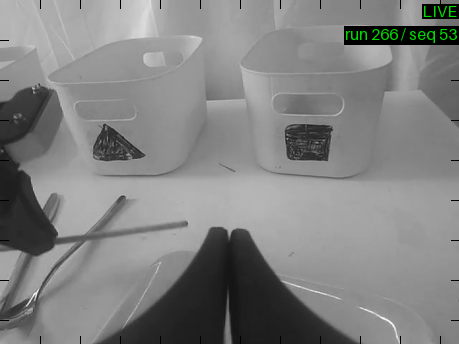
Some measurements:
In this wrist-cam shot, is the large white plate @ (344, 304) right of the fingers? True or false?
true

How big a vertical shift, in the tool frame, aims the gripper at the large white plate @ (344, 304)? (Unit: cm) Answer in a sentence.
That's 13.3 cm down, gripper frame.

